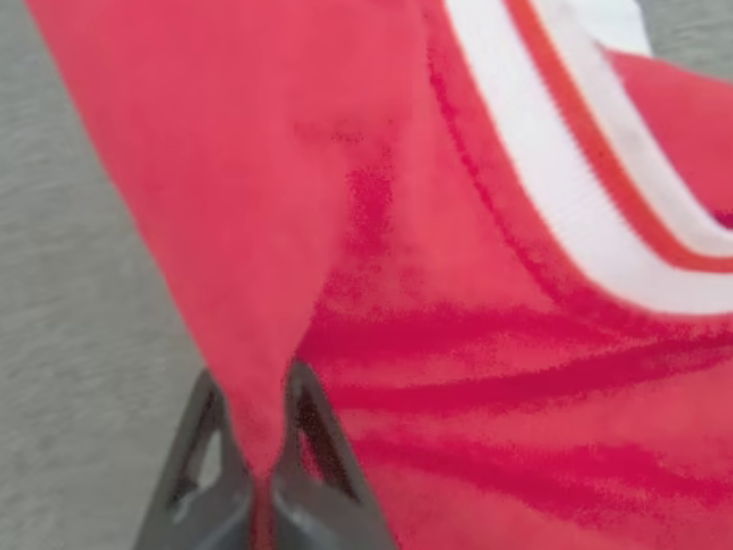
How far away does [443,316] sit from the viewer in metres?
0.14

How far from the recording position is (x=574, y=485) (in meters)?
0.14

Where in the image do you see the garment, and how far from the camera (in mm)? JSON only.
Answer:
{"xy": [684, 349], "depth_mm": 147}

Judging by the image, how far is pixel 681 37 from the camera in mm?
174

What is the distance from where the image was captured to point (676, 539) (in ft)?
0.48

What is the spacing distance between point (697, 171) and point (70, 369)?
4.91 inches

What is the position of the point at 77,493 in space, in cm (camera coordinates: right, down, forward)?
(-5.5, 4.2, 14.5)

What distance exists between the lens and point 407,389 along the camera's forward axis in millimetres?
139

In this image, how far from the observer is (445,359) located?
13.9cm

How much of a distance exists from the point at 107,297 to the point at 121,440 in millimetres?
28

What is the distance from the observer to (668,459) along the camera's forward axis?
0.474 ft

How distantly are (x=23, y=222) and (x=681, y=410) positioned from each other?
5.01 inches

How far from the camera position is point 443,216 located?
0.435ft

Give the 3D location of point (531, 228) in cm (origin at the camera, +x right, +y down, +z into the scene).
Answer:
(2.8, -0.8, 13.7)

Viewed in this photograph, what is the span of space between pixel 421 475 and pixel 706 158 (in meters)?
0.08
